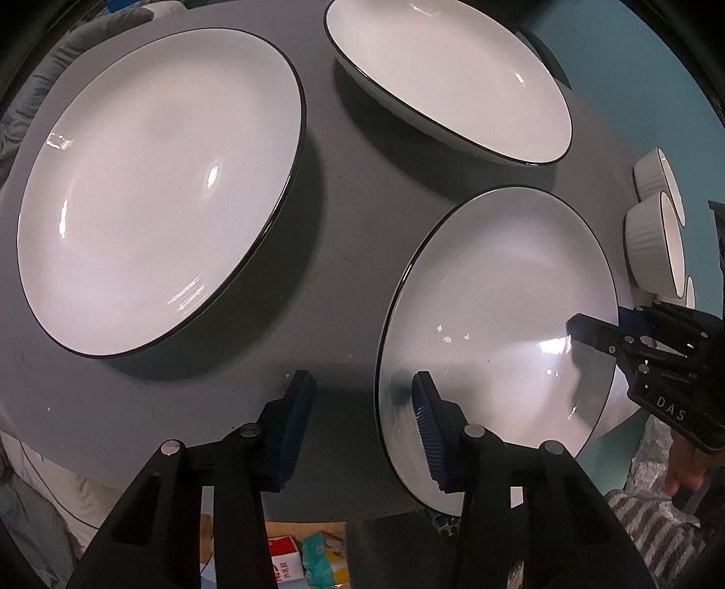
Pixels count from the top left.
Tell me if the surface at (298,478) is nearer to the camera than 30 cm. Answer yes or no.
yes
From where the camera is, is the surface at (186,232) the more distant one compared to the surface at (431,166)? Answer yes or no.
no
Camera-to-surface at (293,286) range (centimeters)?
about 13.3 cm
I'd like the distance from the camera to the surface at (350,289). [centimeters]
about 13.8 cm
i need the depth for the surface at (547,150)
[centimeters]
about 12.0 cm
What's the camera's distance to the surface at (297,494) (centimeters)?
about 13.2 cm
